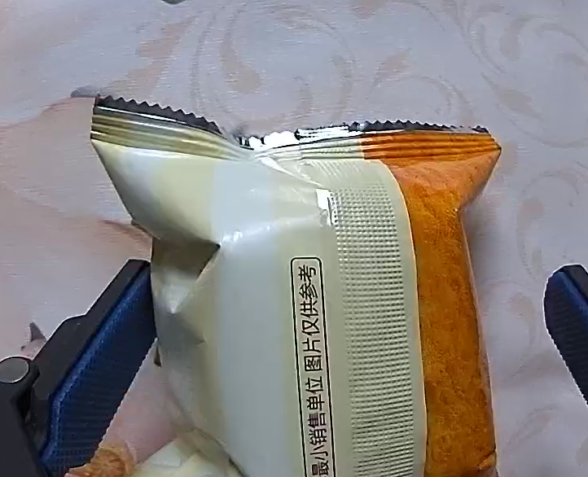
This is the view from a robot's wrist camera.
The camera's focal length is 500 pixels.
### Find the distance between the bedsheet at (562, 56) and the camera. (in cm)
approx. 15.6 centimeters

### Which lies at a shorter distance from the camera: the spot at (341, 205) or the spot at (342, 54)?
the spot at (341, 205)

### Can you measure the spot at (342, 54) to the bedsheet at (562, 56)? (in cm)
approx. 8.4 centimeters

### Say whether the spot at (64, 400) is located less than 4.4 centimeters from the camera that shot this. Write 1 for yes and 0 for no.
0

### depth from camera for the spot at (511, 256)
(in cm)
approx. 14.9 centimeters

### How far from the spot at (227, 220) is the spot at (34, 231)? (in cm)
approx. 8.1 centimeters

